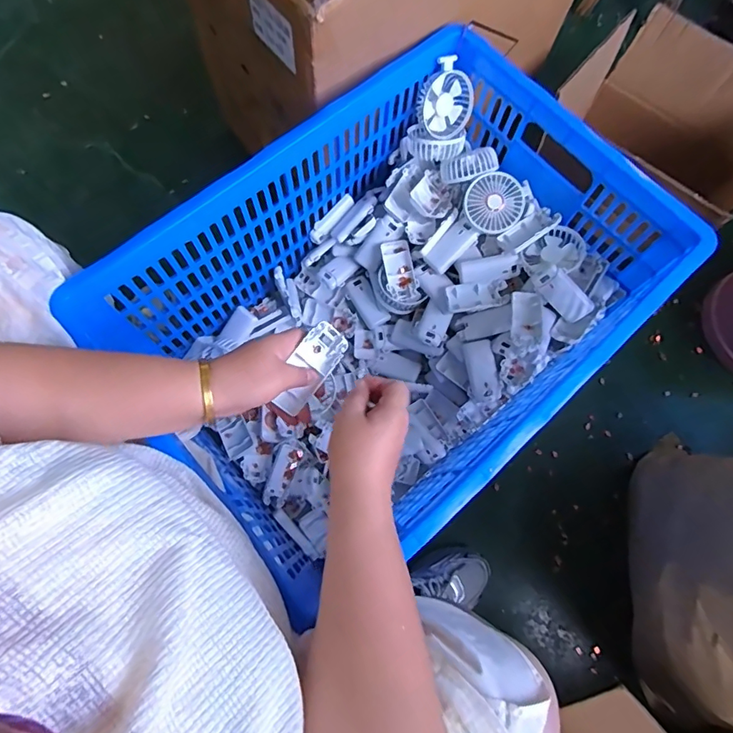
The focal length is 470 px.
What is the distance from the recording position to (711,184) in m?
0.916

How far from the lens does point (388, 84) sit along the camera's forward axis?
626mm

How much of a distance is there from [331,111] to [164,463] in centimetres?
46.6

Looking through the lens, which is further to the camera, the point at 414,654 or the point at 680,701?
the point at 680,701

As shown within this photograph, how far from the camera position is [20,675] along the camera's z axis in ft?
0.668

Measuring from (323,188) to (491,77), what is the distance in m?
0.278

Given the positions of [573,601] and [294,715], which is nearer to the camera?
[294,715]

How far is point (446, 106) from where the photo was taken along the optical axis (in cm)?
69.2

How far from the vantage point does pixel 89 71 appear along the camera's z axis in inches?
42.71

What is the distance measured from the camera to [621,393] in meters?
0.890

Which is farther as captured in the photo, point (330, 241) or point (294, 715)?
point (330, 241)

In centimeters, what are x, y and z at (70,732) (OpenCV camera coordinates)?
(-13.4, 16.5, 21.2)

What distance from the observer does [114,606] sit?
249 mm

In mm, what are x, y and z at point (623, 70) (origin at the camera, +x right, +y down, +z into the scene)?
(494, -569, 907)

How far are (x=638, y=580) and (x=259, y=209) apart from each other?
2.476 ft

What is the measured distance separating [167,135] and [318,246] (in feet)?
1.712

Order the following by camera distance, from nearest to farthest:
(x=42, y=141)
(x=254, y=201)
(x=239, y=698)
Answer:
1. (x=239, y=698)
2. (x=254, y=201)
3. (x=42, y=141)

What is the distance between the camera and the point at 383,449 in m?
0.403

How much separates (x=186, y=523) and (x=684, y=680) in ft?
2.331

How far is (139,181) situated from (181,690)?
1.034m

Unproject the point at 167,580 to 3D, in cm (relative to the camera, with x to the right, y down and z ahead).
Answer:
(-11.4, 12.3, 26.9)

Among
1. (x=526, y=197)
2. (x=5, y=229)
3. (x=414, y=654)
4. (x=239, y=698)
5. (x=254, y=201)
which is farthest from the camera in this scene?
(x=526, y=197)

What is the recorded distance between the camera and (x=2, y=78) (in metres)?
1.030
